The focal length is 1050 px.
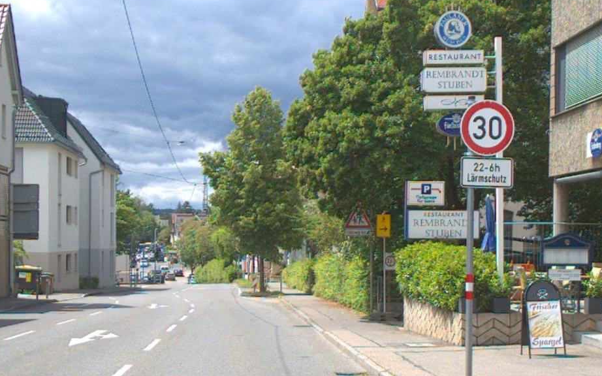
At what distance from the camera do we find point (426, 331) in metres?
23.3

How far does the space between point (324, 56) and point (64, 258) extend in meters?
35.8

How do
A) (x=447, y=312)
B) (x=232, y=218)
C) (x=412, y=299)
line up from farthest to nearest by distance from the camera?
1. (x=232, y=218)
2. (x=412, y=299)
3. (x=447, y=312)

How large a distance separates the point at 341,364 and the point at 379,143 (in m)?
11.5

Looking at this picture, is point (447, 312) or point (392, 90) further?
point (392, 90)

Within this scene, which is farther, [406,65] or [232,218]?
[232,218]

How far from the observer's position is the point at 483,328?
1931 centimetres

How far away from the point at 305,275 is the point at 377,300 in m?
33.8

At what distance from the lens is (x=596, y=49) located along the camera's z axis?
23.7 m

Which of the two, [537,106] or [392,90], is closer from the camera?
[392,90]

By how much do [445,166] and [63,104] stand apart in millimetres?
37765

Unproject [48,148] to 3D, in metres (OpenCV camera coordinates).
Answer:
(-13.85, -2.06, 57.88)

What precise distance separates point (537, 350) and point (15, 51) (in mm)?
31592

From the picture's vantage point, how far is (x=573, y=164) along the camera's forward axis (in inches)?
975

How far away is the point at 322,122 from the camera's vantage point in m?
28.8

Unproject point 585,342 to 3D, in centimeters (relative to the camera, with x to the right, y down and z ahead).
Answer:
(509, 264, 1884)

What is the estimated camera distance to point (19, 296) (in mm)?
46119

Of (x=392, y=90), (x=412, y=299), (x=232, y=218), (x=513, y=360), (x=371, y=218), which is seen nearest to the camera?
(x=513, y=360)

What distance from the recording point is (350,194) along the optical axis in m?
33.4

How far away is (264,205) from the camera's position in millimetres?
57824

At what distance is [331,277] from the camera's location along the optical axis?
148ft

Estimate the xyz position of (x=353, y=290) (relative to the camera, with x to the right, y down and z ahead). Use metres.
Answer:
(1.76, 3.29, 35.29)

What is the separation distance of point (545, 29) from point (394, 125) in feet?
16.8
